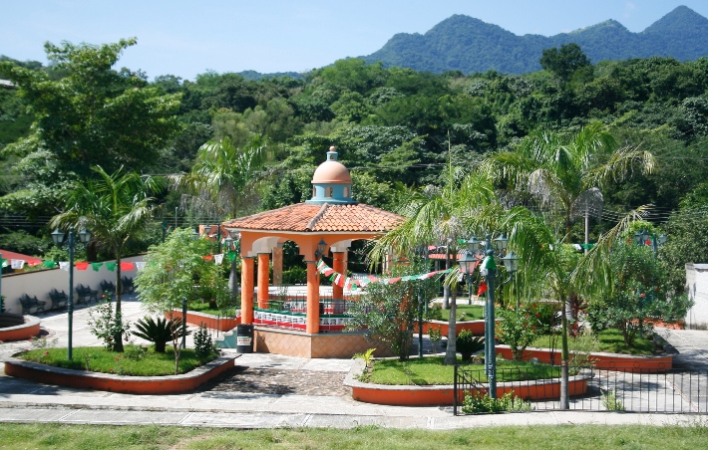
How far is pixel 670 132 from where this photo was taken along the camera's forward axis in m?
50.4

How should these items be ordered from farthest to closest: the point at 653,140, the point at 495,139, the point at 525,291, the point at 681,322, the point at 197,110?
the point at 197,110
the point at 495,139
the point at 653,140
the point at 681,322
the point at 525,291

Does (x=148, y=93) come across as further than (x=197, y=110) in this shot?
No

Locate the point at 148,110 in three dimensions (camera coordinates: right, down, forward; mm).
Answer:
(-10454, -5847, 36156)

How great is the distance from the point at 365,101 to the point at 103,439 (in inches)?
2403

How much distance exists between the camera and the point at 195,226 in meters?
43.7

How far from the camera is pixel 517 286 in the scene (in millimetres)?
14031

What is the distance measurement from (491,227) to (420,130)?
4179 cm

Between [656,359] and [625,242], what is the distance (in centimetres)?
324

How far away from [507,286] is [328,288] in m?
21.1

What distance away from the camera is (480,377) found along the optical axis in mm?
16156

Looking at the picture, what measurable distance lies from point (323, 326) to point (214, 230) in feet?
37.2

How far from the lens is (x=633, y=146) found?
139ft

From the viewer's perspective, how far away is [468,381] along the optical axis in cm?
1483

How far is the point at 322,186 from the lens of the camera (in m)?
22.9

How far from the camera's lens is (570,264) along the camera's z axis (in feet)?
50.9

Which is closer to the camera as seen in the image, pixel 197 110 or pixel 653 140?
pixel 653 140

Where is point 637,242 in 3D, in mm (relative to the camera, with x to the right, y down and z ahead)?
(8658, 533, 21734)

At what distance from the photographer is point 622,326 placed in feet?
63.7

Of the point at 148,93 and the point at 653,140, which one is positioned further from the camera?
the point at 653,140

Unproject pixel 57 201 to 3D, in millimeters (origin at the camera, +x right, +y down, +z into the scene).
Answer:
(-14826, -1171, 35594)

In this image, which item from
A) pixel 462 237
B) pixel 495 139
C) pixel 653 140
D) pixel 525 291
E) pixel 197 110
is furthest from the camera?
pixel 197 110

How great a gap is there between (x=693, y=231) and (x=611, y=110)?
3212 centimetres
